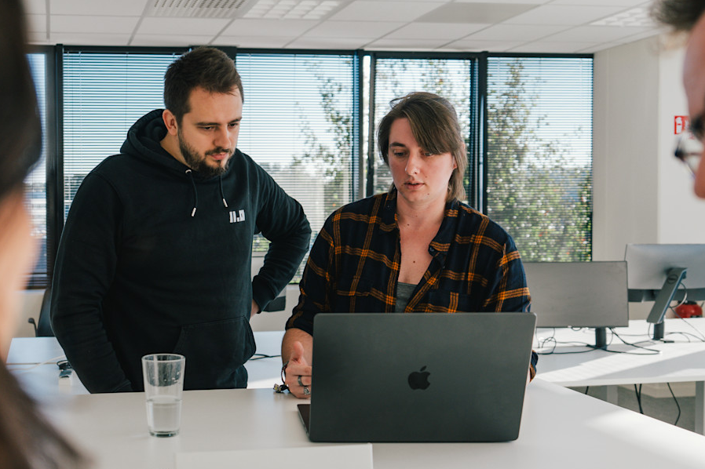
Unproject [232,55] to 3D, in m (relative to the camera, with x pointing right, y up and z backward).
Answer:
(-0.92, 1.38, -6.74)

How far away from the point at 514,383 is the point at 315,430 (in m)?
0.38

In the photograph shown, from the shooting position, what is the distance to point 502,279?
6.94ft

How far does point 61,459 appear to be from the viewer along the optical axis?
0.46 meters

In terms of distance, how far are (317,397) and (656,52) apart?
0.81 metres

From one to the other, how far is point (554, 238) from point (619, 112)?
1.13 metres

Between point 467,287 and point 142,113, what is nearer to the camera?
point 467,287

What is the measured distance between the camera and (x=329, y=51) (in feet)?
22.7

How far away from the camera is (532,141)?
728 centimetres

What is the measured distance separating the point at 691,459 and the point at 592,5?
4496 mm

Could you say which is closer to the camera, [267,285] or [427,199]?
[427,199]

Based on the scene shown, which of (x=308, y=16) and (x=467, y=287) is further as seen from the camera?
(x=308, y=16)

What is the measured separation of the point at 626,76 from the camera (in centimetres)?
687

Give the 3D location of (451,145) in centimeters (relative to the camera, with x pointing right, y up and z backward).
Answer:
(26, 23, -230)

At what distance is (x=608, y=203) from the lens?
23.4 feet

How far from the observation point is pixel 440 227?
2.23m

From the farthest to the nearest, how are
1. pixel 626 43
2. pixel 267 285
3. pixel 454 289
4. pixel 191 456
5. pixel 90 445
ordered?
1. pixel 626 43
2. pixel 267 285
3. pixel 454 289
4. pixel 90 445
5. pixel 191 456

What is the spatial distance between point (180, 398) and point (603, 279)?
2712 millimetres

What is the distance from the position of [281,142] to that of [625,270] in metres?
3.61

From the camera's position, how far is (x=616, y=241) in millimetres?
7019

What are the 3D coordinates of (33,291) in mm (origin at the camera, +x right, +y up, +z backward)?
(-2367, -423, -6370)

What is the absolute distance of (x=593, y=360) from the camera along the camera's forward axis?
3669 mm

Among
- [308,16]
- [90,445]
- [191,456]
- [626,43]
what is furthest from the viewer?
[626,43]
